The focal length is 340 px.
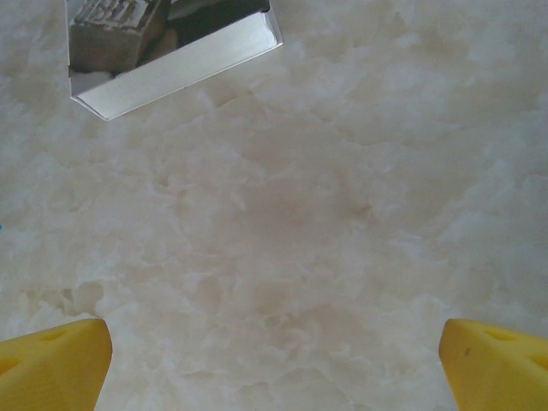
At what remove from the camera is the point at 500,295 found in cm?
18.7

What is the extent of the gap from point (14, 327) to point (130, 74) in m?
0.22

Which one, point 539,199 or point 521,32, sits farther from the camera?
point 521,32

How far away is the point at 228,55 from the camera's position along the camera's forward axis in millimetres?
264

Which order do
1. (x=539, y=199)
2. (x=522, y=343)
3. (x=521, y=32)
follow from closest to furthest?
1. (x=522, y=343)
2. (x=539, y=199)
3. (x=521, y=32)

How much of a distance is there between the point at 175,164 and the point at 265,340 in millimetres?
150

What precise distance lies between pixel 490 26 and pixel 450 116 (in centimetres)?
7.2

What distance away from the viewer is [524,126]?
0.21 meters

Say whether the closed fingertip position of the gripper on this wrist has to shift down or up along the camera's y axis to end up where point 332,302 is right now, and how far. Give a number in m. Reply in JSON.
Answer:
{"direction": "down", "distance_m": 0.023}

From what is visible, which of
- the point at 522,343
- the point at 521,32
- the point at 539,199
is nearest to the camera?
the point at 522,343

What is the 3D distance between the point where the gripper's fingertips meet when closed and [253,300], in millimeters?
134

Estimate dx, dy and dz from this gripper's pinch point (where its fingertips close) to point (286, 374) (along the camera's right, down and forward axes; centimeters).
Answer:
(0.7, 6.6, 11.3)

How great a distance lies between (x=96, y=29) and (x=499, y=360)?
1.111 ft

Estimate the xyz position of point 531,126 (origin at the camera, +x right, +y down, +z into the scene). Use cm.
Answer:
(15.8, -5.1, 20.5)

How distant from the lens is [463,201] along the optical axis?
204 mm

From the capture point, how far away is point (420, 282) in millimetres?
199

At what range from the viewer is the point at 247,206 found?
24.2 centimetres

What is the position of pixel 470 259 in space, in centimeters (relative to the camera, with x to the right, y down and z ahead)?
(11.5, 3.0, 19.5)

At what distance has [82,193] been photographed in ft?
0.94

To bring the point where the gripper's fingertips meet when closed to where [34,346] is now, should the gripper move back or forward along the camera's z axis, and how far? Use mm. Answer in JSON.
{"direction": "back", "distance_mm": 20}

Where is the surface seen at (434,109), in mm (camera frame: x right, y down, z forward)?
(107, -67, 224)

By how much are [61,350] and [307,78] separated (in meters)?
0.24

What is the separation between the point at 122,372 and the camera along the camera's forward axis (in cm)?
23.5

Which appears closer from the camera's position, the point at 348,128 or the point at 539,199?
the point at 539,199

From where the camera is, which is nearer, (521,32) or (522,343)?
(522,343)

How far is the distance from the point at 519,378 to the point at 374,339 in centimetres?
14.0

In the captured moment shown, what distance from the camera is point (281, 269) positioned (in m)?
0.22
